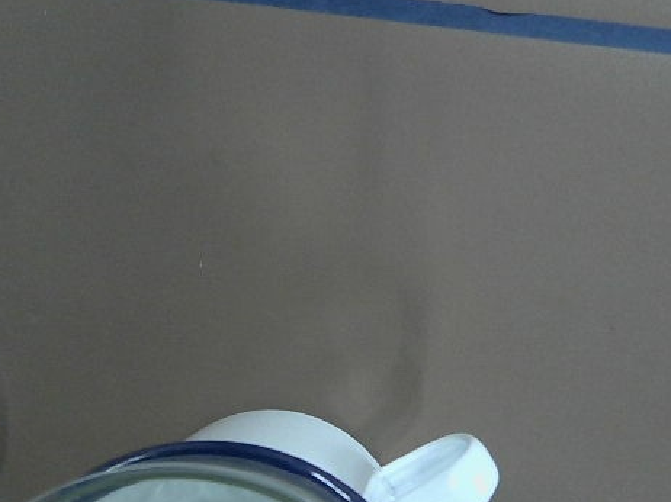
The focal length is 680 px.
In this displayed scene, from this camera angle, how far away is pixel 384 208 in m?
0.255

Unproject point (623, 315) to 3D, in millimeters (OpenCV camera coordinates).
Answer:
(107, 24, 245)

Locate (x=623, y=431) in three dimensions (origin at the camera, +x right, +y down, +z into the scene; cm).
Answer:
(10.6, 6.7, 24.1)

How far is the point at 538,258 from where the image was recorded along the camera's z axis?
0.816 ft

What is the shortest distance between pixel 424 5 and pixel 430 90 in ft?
0.109

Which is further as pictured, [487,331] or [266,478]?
[487,331]

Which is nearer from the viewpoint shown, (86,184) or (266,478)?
(266,478)

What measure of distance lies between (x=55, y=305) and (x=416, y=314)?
0.446ft

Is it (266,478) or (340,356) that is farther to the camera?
(340,356)

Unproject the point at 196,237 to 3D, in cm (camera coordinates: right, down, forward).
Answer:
(-5.2, -0.5, 25.9)

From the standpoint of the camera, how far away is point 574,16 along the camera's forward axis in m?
0.257

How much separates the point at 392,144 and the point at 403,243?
0.038 m

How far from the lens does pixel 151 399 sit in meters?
0.254

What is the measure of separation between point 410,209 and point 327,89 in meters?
0.056

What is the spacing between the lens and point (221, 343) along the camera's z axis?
254mm

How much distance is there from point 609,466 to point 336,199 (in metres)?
0.142

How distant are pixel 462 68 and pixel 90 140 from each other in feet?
0.471

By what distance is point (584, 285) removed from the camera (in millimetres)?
247

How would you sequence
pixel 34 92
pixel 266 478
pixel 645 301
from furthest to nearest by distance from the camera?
1. pixel 34 92
2. pixel 645 301
3. pixel 266 478

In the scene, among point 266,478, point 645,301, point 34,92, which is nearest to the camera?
point 266,478

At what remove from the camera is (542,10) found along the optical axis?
258mm

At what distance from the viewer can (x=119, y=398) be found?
25.5cm

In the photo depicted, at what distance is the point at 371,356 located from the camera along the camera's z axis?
250 millimetres
